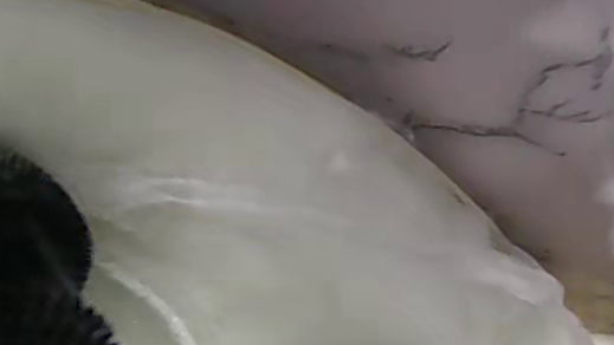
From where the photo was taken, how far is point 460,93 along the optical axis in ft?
0.589

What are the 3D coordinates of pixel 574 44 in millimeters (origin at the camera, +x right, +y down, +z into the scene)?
(64, -31, 151)

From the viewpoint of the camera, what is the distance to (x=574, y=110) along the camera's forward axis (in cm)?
16.9

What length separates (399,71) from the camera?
0.181m

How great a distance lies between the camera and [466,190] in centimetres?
21.9

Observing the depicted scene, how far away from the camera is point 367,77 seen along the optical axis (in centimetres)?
18.8

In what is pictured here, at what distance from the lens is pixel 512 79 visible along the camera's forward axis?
16.8cm

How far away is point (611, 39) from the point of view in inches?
5.73

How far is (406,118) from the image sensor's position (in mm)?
197

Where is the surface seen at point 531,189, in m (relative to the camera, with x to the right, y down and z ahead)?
(0.075, 0.006, 0.206)

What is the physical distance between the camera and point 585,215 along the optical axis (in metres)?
0.208
